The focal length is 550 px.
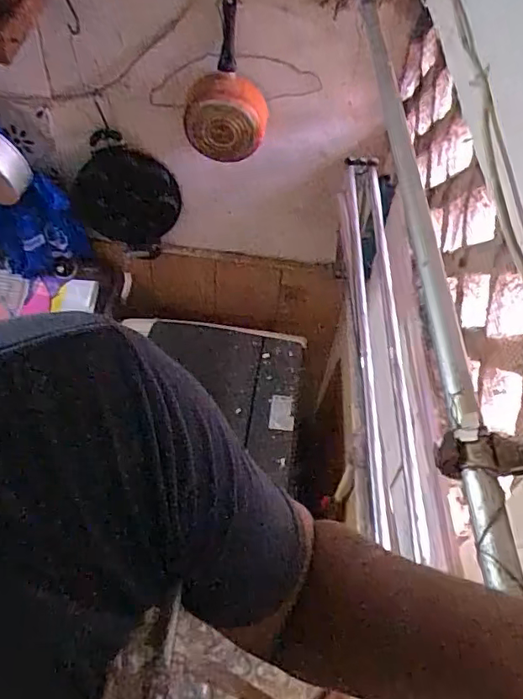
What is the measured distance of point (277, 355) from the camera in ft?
4.94

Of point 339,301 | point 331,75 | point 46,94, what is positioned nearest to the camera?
point 331,75

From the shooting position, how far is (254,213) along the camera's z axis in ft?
5.17

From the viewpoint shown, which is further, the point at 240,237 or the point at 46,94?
the point at 240,237

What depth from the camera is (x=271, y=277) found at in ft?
5.45

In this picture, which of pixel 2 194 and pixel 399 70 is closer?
pixel 399 70

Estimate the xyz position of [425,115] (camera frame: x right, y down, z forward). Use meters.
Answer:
(0.331, -0.469, 1.111)

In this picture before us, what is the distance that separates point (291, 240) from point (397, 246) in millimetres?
387

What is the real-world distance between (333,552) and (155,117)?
1253 mm

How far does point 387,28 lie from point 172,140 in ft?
1.87

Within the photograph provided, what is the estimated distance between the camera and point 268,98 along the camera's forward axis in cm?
131.6

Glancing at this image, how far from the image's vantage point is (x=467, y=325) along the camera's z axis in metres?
0.78

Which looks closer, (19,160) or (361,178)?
(361,178)

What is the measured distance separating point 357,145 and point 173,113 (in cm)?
44.6

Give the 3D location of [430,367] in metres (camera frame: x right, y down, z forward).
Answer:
(0.265, 0.028, 0.862)

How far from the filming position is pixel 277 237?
1.60 metres

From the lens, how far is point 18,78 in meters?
1.29

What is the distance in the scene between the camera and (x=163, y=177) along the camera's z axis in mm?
1488

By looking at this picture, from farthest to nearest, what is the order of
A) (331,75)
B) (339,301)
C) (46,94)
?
(339,301) > (46,94) > (331,75)

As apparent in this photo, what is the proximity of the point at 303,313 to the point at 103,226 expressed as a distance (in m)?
0.63

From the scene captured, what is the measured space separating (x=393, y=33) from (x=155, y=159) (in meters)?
0.66

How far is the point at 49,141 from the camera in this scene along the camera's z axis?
1.40m

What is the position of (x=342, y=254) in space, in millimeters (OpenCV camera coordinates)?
(222, -259, 1511)
